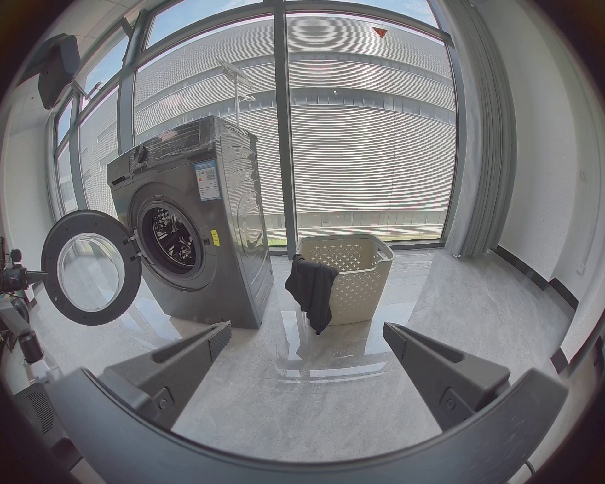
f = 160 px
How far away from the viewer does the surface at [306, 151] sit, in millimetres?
about 1062 millimeters

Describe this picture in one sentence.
A wide-angle view past an open gripper shows a dark grey front-loading washing machine with its door open, next to a light-coloured basket with a dark garment hanging over its edge, on a shiny tiled floor in front of large windows.

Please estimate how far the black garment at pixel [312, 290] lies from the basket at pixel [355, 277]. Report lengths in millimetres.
about 168 millimeters

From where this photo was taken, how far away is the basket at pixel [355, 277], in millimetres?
about 572 millimeters

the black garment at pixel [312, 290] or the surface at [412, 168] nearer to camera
the black garment at pixel [312, 290]

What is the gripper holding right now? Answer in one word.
Nothing

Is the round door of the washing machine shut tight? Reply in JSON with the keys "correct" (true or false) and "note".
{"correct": false, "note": "The washing machine's round door is wide open, not shut."}

